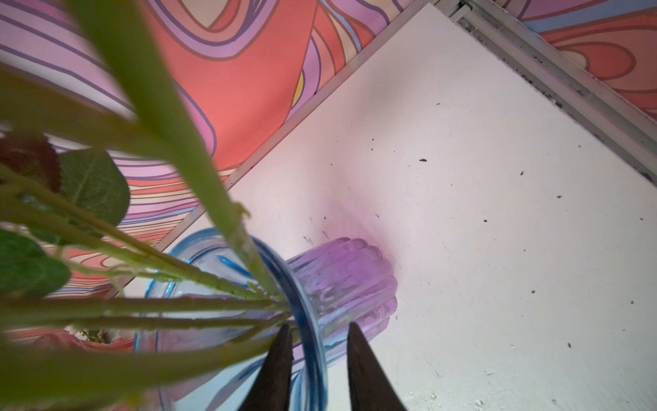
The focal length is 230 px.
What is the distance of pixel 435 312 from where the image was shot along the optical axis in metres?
0.247

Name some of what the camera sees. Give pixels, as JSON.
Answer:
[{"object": "blue-purple vase", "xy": [348, 277]}]

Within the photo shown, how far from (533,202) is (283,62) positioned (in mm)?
326

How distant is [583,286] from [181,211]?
56.4 cm

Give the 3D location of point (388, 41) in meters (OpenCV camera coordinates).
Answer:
(0.103, -0.214, 0.320)

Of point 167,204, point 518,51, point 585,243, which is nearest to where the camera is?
point 585,243

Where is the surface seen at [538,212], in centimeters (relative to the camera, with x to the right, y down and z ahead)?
(21.8, 0.7, 22.3)

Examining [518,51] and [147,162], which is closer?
[518,51]

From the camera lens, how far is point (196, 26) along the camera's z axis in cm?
24.1

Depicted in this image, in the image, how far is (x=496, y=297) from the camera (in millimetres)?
227

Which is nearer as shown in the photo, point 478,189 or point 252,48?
point 478,189

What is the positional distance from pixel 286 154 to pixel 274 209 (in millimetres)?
84

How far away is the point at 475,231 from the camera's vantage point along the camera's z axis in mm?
242

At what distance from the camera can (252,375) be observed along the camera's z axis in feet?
0.344

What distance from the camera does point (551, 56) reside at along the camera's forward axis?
0.269 m

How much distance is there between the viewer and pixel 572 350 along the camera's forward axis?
20.0 cm

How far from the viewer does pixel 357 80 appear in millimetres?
331

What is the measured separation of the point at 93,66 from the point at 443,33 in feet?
1.290
